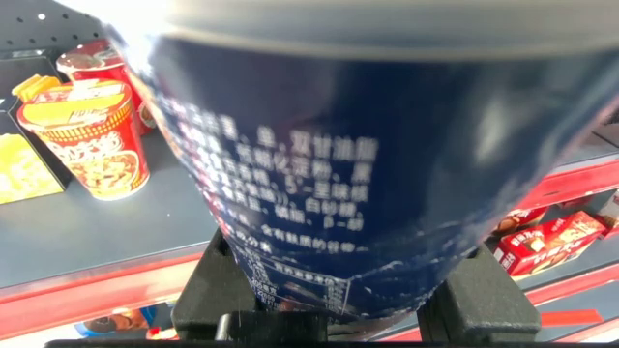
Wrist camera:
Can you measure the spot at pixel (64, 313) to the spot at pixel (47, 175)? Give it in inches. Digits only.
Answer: 5.9
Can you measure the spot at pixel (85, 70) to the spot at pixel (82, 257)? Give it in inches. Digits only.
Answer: 8.4
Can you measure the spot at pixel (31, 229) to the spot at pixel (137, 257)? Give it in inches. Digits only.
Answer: 4.9
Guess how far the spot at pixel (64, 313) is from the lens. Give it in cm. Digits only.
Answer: 27.0
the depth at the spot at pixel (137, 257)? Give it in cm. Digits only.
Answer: 28.8
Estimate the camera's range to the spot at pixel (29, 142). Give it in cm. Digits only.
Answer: 30.9
